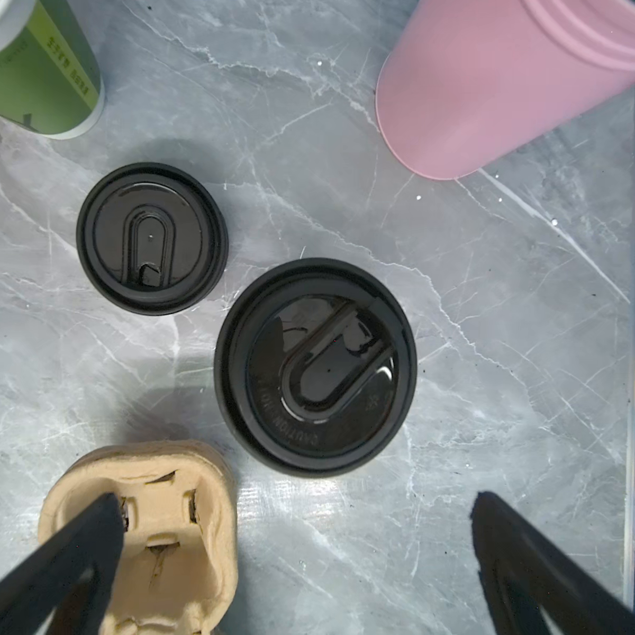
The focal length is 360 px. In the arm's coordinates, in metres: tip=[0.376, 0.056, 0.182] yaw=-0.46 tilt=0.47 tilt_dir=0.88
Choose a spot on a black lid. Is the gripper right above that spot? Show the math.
Black lid: pixel (317, 358)
Where the gripper would land: (286, 445)
Offset right in the picture ≈ 0.012 m
Offset up in the picture ≈ 0.033 m
Picture right, in the arm's axes = (cos(yaw), sin(yaw)) = (cos(-0.46), sin(-0.46)) = (0.896, -0.444)
Picture up, in the arm's axes = (-sin(yaw), cos(yaw)) = (0.444, 0.896)
Move = offset right × picture right + offset up × picture up = 0.012 × (0.896, -0.444) + 0.033 × (0.444, 0.896) = (0.025, 0.024) m
New position = tip + move = (0.376, 0.056) + (0.025, 0.024) = (0.401, 0.080) m
Length of the move = √(0.025² + 0.024²) = 0.035 m
Lined up (within 0.02 m)? 0.035 ≥ 0.02, so no
